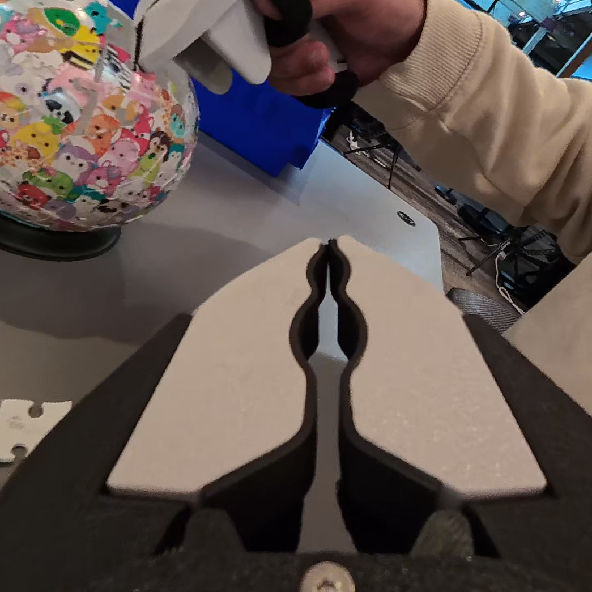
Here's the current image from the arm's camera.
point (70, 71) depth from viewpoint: 19.4 cm
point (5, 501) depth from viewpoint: 6.7 cm
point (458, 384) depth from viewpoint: 7.8 cm
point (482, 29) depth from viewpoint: 29.4 cm
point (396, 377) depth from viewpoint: 8.0 cm
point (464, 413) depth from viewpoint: 7.3 cm
